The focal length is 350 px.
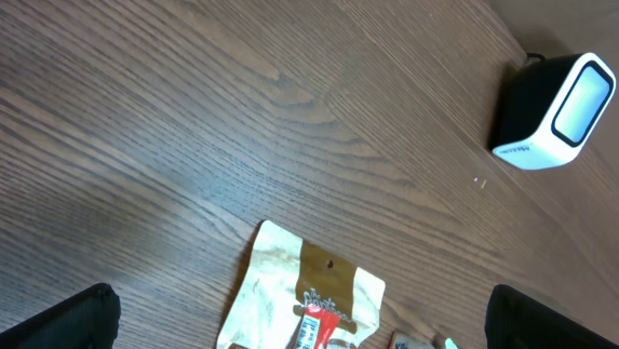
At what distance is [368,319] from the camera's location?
32.6 centimetres

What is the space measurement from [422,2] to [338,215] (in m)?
0.248

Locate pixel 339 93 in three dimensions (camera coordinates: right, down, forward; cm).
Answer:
(2.8, -7.5, 32.7)

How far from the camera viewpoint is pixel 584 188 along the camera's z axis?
0.571m

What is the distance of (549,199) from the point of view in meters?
0.516

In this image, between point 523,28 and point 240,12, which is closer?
point 240,12

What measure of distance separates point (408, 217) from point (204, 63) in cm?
25.0

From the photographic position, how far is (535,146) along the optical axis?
15.57 inches

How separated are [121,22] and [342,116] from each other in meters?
0.191

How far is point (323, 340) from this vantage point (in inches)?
10.93

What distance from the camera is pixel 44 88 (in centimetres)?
21.2

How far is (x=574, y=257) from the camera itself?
555 millimetres

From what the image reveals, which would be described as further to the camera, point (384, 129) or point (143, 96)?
point (384, 129)

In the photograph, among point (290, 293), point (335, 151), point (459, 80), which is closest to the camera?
point (290, 293)

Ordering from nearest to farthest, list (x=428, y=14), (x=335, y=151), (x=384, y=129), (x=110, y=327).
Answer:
(x=110, y=327) → (x=335, y=151) → (x=384, y=129) → (x=428, y=14)

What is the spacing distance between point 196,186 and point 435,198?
0.262m

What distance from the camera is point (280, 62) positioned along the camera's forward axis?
11.62 inches

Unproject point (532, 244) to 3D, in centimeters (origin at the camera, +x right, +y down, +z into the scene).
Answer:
(31.0, 9.8, 49.4)

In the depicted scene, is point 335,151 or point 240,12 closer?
point 240,12

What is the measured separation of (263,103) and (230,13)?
0.239 feet

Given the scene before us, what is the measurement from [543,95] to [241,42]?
0.334m

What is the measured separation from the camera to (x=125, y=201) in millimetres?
236

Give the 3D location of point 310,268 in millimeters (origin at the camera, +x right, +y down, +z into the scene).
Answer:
(1, 80, 297)
